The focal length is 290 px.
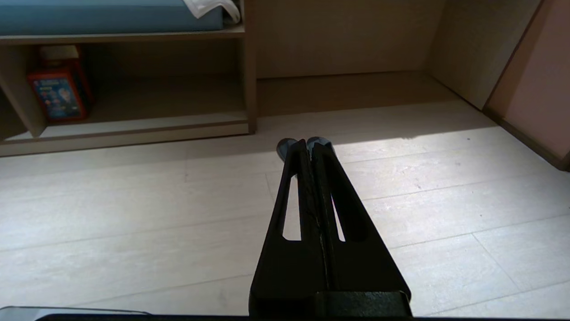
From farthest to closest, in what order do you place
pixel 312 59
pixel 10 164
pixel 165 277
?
1. pixel 312 59
2. pixel 10 164
3. pixel 165 277

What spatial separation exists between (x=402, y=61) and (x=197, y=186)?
1.480 meters

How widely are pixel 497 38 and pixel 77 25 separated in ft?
5.672

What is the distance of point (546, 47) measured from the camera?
1.179 metres

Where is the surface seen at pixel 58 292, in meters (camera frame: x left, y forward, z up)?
(0.562, 0.717, -0.327)

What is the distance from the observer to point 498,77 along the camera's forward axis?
1.381 meters

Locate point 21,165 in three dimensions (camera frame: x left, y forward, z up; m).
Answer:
(0.961, 1.054, -0.019)

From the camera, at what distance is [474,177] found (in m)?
1.119

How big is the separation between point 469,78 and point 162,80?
1595 mm

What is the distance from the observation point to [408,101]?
60.93 inches

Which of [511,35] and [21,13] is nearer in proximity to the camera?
[21,13]

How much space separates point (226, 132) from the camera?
1233 mm

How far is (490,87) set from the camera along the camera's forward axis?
1.423 meters

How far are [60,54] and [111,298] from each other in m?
0.965

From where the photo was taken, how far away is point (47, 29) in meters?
0.889

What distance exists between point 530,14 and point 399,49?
637 mm

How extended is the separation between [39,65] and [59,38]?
30.3cm

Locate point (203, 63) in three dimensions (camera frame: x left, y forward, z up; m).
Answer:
(0.418, 1.498, 0.503)

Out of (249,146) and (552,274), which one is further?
(249,146)

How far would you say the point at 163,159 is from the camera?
111.6cm

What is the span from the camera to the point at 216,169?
1.090m

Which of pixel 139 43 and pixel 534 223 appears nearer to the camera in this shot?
pixel 534 223

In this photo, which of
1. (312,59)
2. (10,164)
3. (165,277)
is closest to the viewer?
(165,277)
